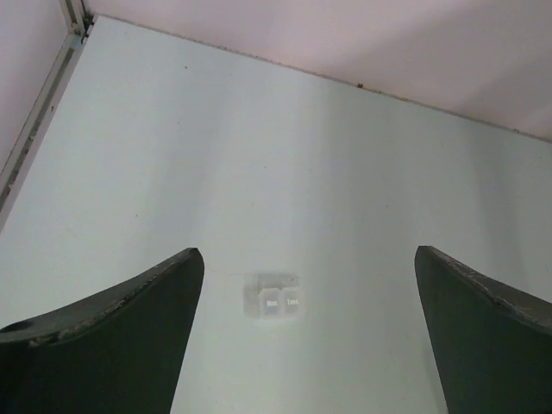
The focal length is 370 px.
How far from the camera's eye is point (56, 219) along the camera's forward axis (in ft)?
1.630

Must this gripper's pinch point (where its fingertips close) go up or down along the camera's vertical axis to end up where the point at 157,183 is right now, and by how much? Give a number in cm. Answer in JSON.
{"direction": "up", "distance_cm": 5.3}

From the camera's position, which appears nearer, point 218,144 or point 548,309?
point 548,309

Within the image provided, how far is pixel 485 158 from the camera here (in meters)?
0.725

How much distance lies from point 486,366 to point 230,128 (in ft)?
1.862

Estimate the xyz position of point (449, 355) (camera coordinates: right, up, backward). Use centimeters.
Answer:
(5.3, -4.5, -10.8)

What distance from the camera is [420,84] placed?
71.0cm

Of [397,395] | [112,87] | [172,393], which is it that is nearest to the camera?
[172,393]

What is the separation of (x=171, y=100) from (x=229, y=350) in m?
0.391

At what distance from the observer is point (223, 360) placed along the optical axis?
47.1cm

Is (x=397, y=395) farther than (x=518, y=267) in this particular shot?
No

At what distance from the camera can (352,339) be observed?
516 mm

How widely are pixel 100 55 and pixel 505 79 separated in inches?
28.52

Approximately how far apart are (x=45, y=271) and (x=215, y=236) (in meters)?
0.204

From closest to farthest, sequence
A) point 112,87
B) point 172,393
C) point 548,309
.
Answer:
point 548,309 → point 172,393 → point 112,87

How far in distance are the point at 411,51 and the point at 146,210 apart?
52.2 cm

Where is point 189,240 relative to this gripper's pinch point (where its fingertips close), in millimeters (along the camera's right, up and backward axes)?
(-130, -26, -375)

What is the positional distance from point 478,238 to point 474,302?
2.074 ft

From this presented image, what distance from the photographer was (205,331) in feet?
1.577

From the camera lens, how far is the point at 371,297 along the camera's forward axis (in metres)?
0.547

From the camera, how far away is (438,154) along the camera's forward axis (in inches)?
27.46

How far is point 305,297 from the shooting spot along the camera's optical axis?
52.6 centimetres

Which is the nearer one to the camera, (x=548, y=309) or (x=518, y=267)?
(x=548, y=309)

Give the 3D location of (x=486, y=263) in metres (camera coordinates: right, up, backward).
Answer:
(0.370, -0.099, -0.619)

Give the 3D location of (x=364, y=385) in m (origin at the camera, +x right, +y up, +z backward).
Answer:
(0.121, -0.244, -0.494)

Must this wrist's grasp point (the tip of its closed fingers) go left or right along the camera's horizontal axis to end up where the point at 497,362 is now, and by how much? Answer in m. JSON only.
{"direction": "right", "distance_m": 0.037}

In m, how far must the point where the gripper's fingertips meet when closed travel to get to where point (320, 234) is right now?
0.426
